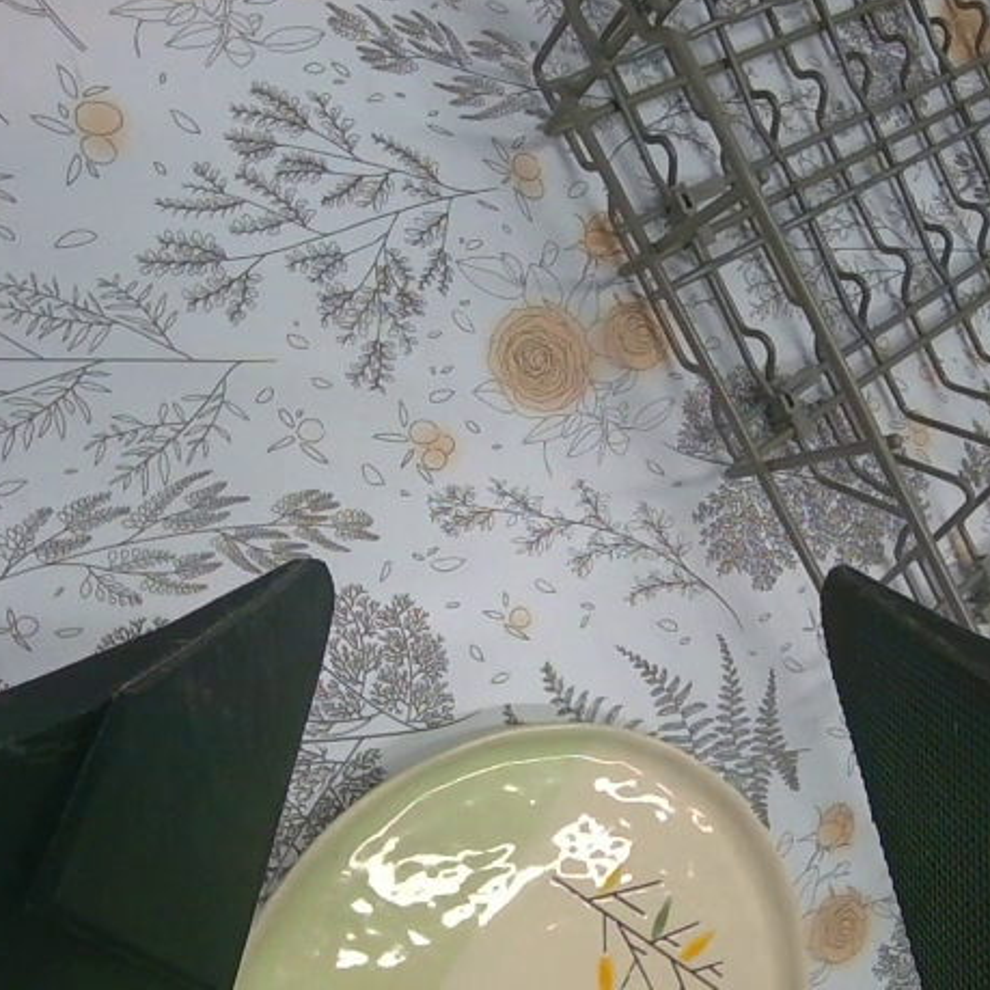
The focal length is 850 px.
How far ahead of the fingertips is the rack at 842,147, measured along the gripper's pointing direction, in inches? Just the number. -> 10.5
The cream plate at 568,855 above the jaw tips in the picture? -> no
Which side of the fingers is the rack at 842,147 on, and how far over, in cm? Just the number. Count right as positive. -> +11.5
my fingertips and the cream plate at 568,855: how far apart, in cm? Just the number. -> 17.9
